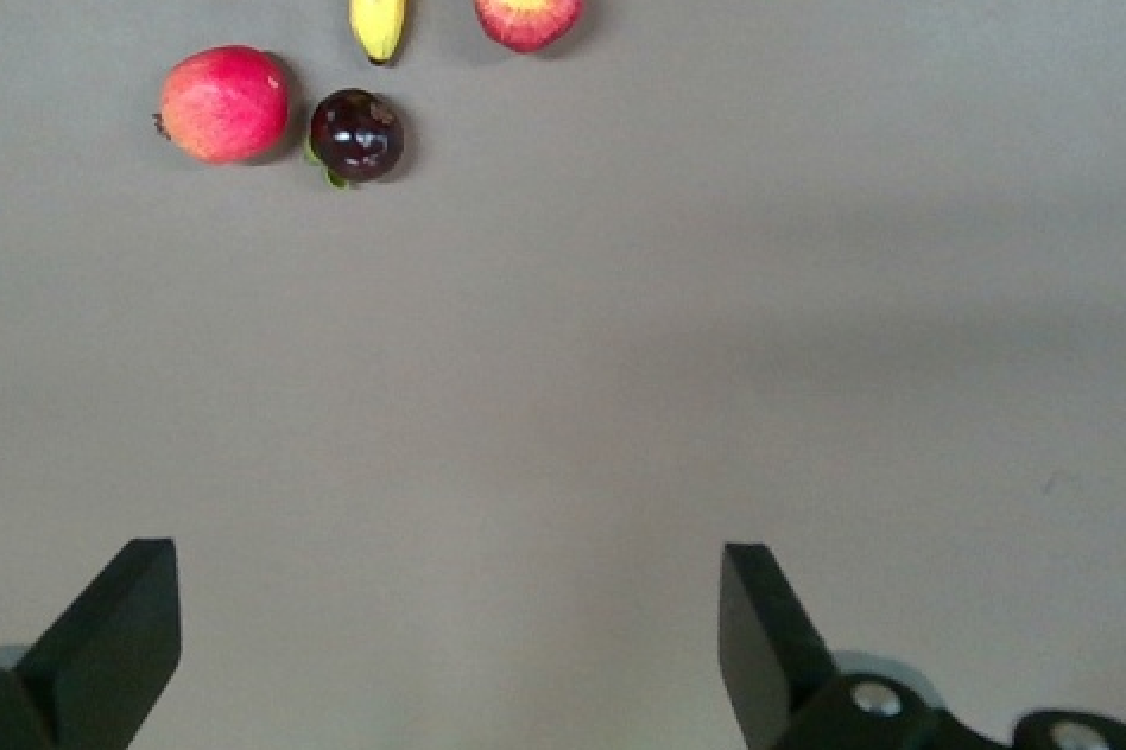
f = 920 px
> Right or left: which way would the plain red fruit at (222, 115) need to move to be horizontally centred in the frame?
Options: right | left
right
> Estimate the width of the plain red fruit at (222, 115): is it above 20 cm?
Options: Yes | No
No
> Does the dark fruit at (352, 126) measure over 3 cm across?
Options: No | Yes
Yes
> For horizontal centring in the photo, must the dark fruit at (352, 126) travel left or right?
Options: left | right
right
